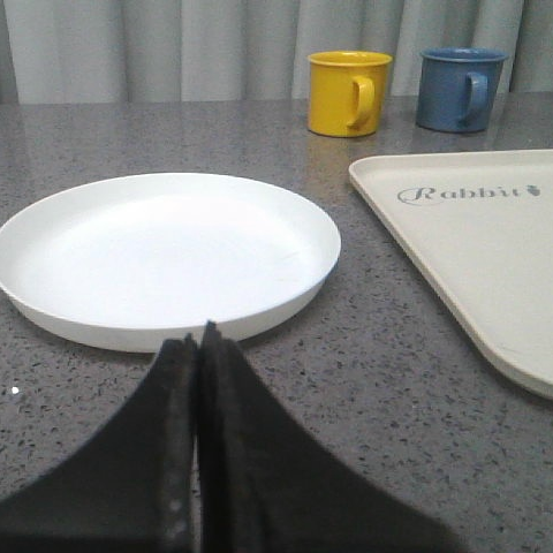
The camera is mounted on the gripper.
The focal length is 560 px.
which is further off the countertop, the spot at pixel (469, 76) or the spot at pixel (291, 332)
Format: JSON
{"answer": "spot at pixel (469, 76)"}
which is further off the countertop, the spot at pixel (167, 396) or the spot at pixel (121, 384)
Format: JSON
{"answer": "spot at pixel (167, 396)"}
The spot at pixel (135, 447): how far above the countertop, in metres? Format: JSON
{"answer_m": 0.10}
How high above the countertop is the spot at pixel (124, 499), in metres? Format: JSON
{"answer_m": 0.10}
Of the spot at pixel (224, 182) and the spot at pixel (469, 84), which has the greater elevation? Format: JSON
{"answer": "spot at pixel (469, 84)"}
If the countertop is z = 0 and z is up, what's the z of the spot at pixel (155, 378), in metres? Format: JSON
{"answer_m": 0.09}
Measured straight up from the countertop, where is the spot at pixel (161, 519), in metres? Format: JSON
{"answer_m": 0.10}
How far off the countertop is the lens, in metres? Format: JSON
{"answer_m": 0.15}
